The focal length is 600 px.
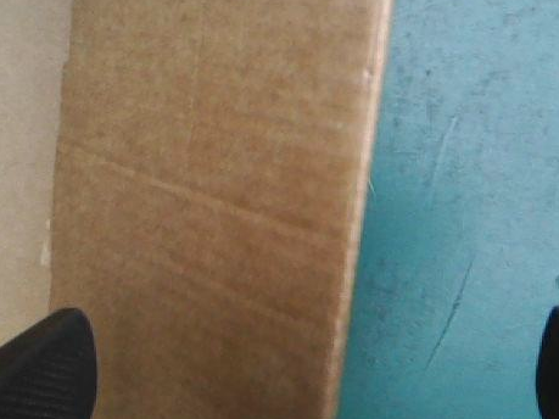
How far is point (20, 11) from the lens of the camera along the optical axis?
0.217 m

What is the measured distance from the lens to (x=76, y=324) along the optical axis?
0.115 m

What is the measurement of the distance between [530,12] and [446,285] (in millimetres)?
99

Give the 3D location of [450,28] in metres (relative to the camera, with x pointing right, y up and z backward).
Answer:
(0.059, 0.063, -0.205)

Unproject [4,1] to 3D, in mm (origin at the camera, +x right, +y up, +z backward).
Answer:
(-97, 73, -217)

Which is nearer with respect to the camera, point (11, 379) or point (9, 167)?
point (11, 379)

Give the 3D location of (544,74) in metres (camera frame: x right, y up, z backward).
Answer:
(0.092, 0.047, -0.204)

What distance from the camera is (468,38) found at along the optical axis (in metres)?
0.205

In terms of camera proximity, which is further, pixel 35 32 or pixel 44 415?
pixel 35 32

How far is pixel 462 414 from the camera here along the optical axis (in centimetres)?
22.0

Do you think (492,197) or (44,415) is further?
(492,197)

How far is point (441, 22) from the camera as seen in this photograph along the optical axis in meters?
0.205

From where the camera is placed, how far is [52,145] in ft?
0.722

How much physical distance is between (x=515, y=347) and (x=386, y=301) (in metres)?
0.049

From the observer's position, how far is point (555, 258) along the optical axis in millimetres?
210

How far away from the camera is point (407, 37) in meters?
0.207

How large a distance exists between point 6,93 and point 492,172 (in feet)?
0.573

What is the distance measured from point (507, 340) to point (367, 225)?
6.5 centimetres

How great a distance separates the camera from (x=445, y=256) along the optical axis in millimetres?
213

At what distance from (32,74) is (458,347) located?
0.594 feet
